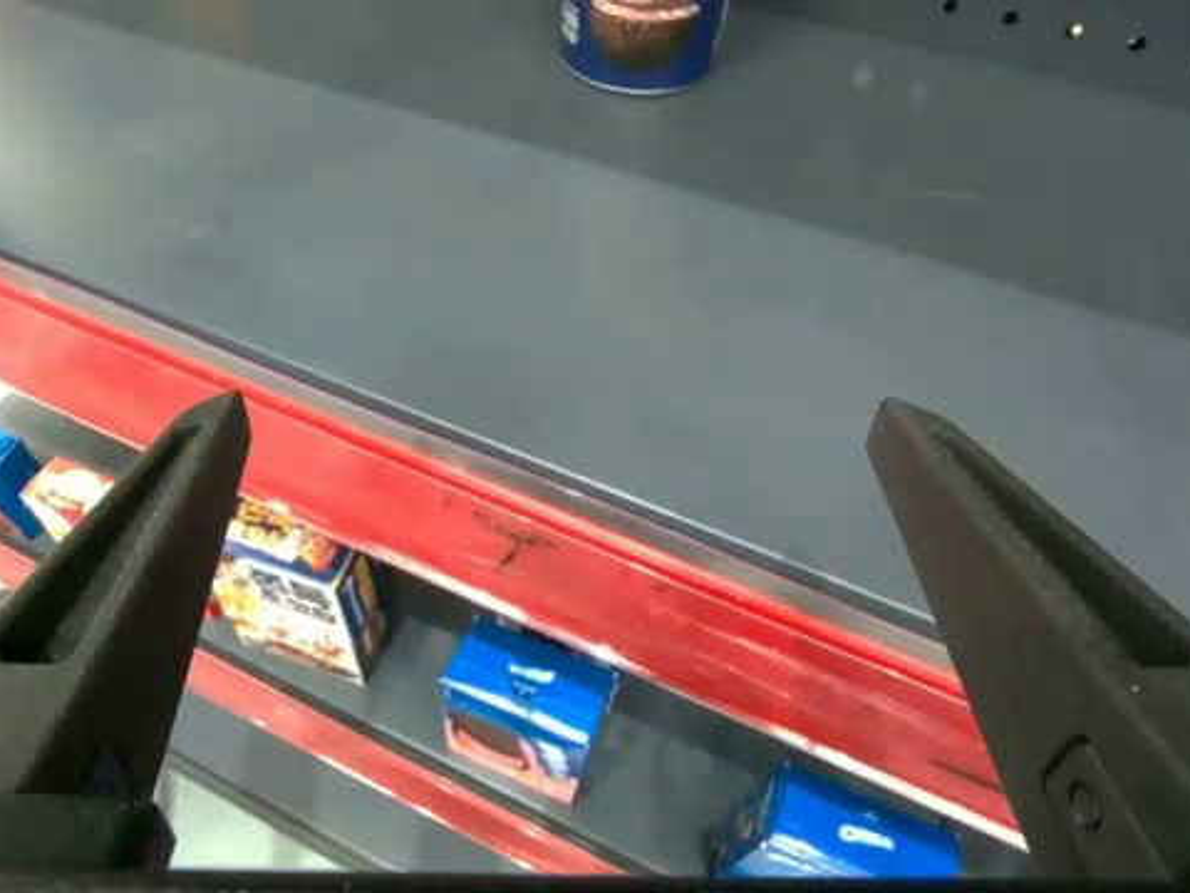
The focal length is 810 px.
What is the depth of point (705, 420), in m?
0.26
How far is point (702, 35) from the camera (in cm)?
35.7
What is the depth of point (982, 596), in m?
0.10
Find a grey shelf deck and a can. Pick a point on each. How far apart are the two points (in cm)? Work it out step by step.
Grey shelf deck: pixel (628, 286), depth ≈ 29.6 cm
Can: pixel (635, 40), depth ≈ 34.5 cm
Difference in the image plane ≈ 11.7 cm
Depth difference = 34.5 − 29.6 = 4.9 cm
Distance = √(difference in the image plane² + depth difference²) = √(11.7² + 4.9²) = 12.7 cm
